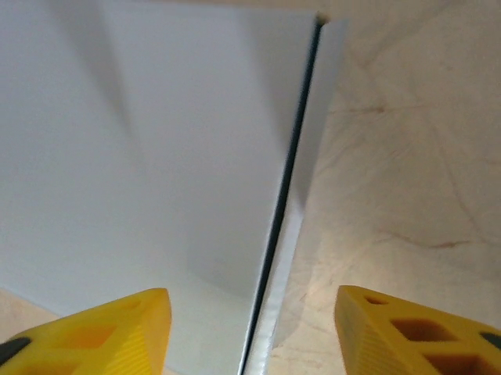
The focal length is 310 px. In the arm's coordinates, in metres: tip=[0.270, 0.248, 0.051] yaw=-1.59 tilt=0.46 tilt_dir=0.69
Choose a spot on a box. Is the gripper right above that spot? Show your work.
Box: pixel (160, 130)
Spot straight below the gripper: (280, 261)
Offset right in the picture: about -0.040 m
Offset up in the picture: about 0.054 m
Picture right, in the arm's axes = (cos(yaw), sin(yaw)) = (cos(-1.59), sin(-1.59)) = (-0.019, -1.000)
Picture up, in the arm's axes = (-sin(yaw), cos(yaw)) = (1.000, -0.019)
Move = offset right * picture right + offset up * picture up = -0.040 * (-0.019, -1.000) + 0.054 * (1.000, -0.019) = (0.055, 0.039) m
New position = tip + move = (0.270, 0.248) + (0.055, 0.039) = (0.325, 0.287) m
Length of the move = sqrt(0.055^2 + 0.039^2) = 0.067 m
Lined up (within 0.02 m)? 0.067 >= 0.02, so no
